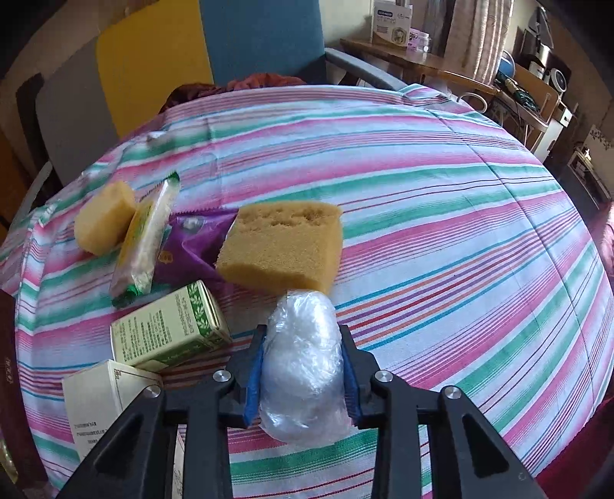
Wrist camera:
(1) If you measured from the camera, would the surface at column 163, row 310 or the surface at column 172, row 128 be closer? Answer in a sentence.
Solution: Of the surface at column 163, row 310 and the surface at column 172, row 128, nearest the camera position is the surface at column 163, row 310.
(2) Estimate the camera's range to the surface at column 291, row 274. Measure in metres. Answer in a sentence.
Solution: Measured from the camera, the surface at column 291, row 274 is 0.117 metres away.
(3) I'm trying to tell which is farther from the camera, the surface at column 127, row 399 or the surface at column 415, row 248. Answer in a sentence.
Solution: Of the surface at column 127, row 399 and the surface at column 415, row 248, the one with the larger depth is the surface at column 415, row 248.
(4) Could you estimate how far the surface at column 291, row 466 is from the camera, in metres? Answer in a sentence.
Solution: In camera coordinates, the surface at column 291, row 466 has a depth of 0.097 metres.
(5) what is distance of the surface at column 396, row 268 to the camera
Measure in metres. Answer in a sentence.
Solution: The surface at column 396, row 268 appears at a camera distance of 0.155 metres.
